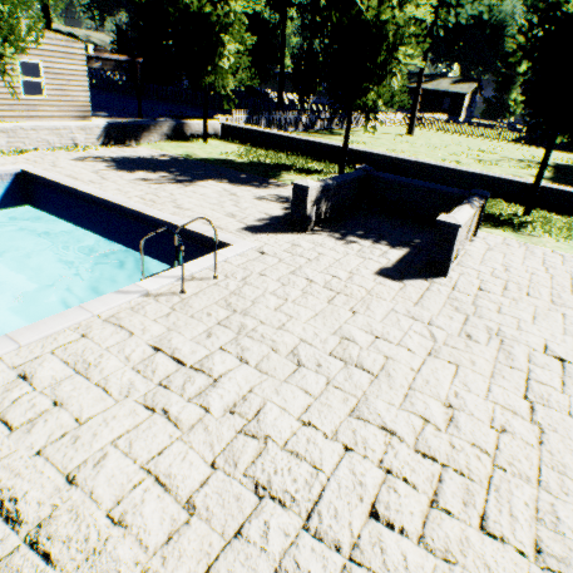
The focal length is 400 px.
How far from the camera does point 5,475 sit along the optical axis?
3324mm

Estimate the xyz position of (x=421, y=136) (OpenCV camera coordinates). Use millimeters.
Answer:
(11961, -13280, 33669)

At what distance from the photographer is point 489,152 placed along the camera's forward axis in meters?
27.5

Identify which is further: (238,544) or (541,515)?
(541,515)

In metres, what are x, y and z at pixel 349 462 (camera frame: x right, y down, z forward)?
(0.57, 1.54, 3.63)

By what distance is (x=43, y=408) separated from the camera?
3939mm

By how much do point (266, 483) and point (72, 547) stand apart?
4.49 feet

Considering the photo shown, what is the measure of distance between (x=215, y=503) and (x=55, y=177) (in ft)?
33.5

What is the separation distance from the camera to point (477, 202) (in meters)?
8.72

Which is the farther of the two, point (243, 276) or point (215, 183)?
point (215, 183)

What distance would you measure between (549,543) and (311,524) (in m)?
1.84

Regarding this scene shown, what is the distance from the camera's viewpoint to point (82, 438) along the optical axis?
3674mm

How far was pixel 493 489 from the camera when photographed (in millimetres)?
3473

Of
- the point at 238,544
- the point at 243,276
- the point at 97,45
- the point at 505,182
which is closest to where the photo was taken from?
the point at 238,544

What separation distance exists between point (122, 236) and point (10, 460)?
22.9ft

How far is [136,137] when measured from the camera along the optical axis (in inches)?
639

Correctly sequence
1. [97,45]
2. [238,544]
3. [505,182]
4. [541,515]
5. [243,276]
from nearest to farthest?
[238,544], [541,515], [243,276], [505,182], [97,45]

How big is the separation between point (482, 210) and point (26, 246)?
41.2 ft

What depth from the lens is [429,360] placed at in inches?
198

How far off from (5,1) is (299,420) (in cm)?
1233

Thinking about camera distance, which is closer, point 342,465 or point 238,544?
point 238,544

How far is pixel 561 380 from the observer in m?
4.87

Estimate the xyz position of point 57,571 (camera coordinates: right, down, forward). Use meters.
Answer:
(-1.44, 1.79, 2.77)
